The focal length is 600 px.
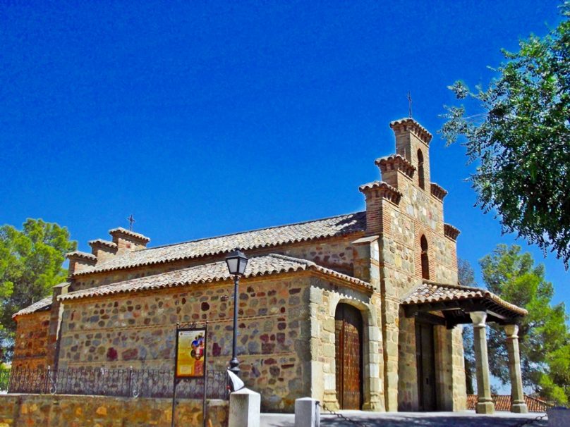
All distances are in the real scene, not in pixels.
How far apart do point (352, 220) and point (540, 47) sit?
7799mm

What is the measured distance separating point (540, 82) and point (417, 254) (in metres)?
7.80

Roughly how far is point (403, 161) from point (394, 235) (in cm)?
256

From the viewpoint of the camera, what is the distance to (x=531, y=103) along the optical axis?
13.0 m

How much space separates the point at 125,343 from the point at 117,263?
643cm

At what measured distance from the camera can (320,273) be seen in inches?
582

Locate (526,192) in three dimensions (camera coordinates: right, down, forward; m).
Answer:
(5.28, -0.45, 13.16)

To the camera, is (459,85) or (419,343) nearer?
(459,85)

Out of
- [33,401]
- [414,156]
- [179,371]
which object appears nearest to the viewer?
[179,371]

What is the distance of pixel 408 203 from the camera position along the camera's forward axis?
63.8ft

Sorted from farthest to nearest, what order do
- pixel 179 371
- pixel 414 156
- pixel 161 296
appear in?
pixel 414 156
pixel 161 296
pixel 179 371

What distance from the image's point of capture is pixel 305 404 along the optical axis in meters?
11.0

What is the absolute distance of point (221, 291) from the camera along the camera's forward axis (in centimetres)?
1612

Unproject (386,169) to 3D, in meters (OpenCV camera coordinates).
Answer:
(3.25, -1.40, 19.17)

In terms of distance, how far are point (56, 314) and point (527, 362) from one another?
76.6 feet

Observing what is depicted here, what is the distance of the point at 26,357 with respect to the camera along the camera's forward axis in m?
22.5

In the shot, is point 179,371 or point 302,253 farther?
point 302,253

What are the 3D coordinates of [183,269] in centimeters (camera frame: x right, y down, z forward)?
(-331, 182, 1956)

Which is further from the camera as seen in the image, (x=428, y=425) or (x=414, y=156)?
(x=414, y=156)

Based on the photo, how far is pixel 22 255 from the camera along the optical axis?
34656mm

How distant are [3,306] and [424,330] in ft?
77.6

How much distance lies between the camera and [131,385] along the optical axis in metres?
16.0

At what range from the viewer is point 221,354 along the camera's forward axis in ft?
50.9
